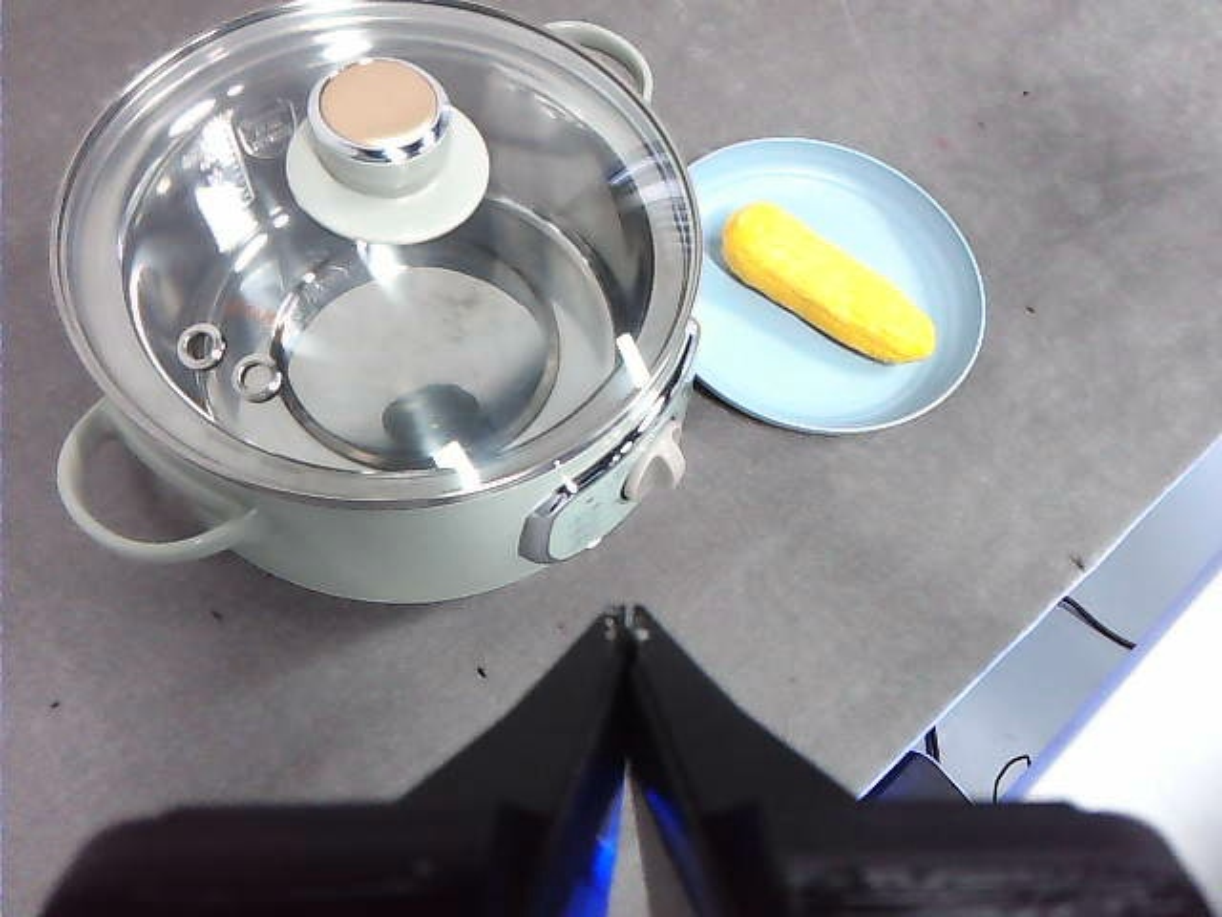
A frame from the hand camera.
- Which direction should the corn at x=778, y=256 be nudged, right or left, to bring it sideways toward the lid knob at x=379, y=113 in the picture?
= left
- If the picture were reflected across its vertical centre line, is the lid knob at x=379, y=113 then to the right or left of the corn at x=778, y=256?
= right
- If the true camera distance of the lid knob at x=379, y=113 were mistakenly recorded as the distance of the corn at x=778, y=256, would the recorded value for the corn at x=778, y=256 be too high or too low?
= too low
